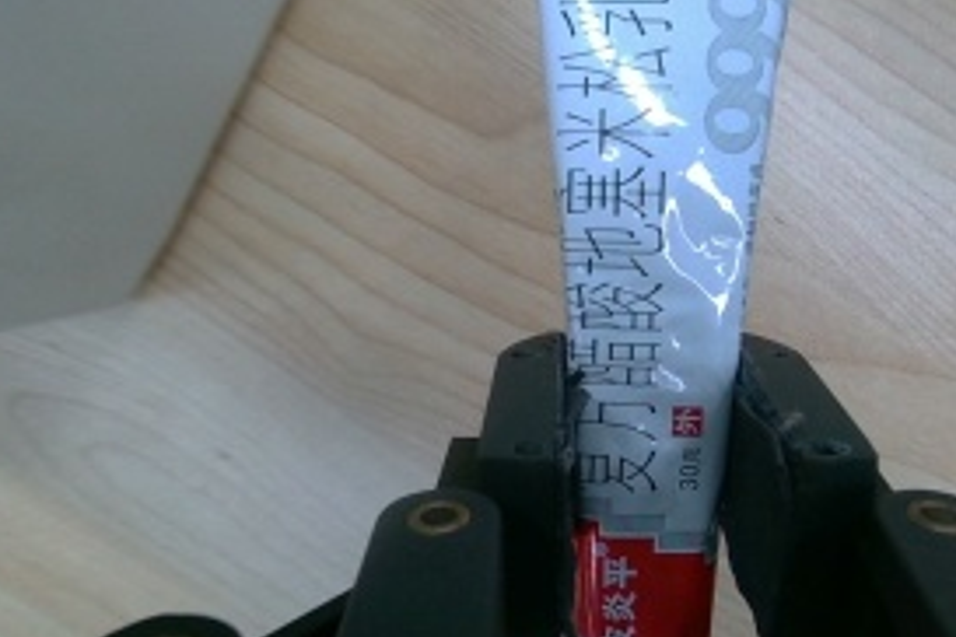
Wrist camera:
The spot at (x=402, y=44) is 0.0 centimeters above the table.
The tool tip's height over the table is 6.2 centimeters.
